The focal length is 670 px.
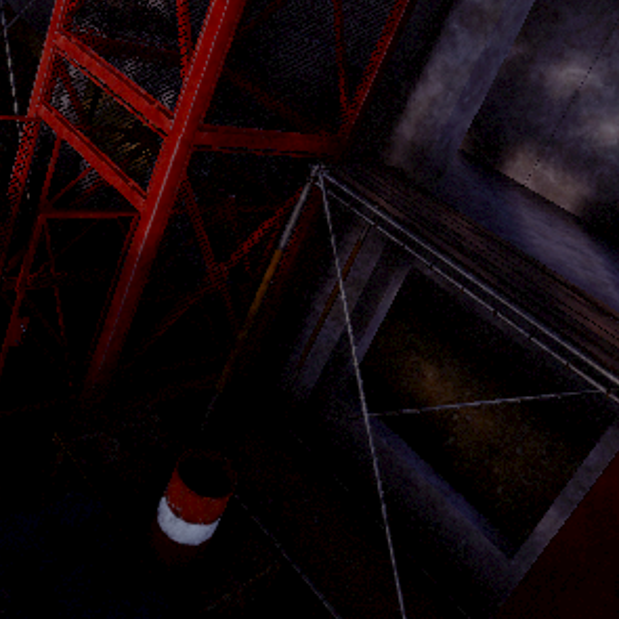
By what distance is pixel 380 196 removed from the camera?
22.0 ft

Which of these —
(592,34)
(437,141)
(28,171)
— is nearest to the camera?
(437,141)

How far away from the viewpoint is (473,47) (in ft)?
23.8

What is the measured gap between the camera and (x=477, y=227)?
709 centimetres

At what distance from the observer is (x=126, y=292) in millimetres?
7146

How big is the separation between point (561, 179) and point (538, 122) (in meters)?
1.03

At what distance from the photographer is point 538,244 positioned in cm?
847

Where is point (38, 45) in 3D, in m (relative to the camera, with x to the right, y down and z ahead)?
(-8.40, -8.25, 19.79)

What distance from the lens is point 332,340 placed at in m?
9.13

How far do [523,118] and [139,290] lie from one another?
7.38 m

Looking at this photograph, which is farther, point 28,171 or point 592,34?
point 592,34

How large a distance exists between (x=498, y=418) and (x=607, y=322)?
17.3 feet

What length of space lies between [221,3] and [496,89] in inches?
278

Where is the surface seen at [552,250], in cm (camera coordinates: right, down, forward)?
(307, -79, 849)

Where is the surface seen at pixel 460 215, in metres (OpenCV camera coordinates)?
(1.64, -1.06, 7.25)

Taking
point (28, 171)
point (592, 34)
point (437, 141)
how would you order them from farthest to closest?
point (592, 34) > point (28, 171) > point (437, 141)

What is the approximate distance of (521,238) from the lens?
8.41 meters

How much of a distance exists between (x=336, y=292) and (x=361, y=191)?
2352mm

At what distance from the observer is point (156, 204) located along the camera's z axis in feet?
21.8

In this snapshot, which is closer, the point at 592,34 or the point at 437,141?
the point at 437,141

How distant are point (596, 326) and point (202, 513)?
147 inches

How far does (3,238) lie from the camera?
877cm
